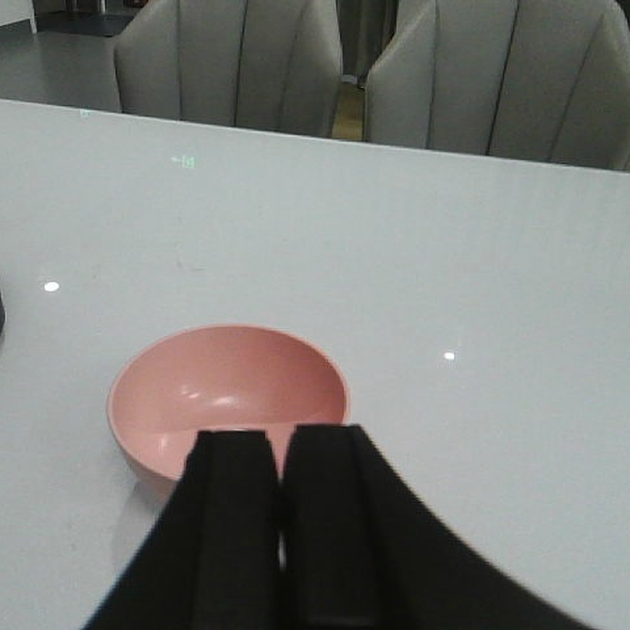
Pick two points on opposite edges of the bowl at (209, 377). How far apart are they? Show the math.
Actual size: about 13.1 cm
Edges: (112, 428), (341, 375)
Apparent size = sqrt((341 - 112)^2 + (428 - 375)^2) = 235 px
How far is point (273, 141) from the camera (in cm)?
87.4
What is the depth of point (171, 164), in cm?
79.7
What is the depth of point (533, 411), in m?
0.435
